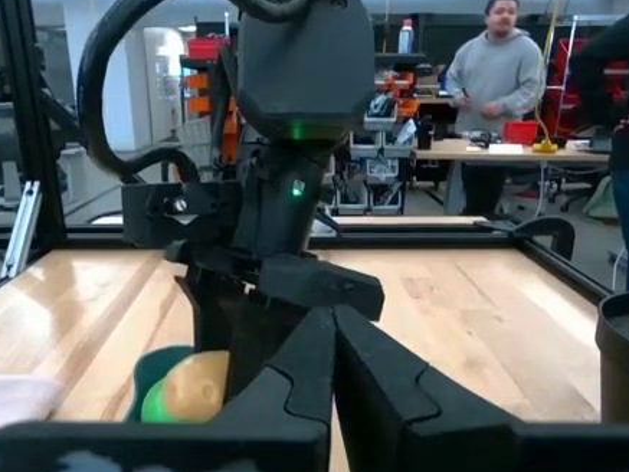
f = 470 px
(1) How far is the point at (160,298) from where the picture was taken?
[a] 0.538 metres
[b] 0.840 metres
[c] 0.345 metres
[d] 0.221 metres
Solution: a
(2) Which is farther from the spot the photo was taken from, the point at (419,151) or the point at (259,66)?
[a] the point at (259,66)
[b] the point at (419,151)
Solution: b
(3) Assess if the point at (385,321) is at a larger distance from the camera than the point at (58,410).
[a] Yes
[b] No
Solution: a
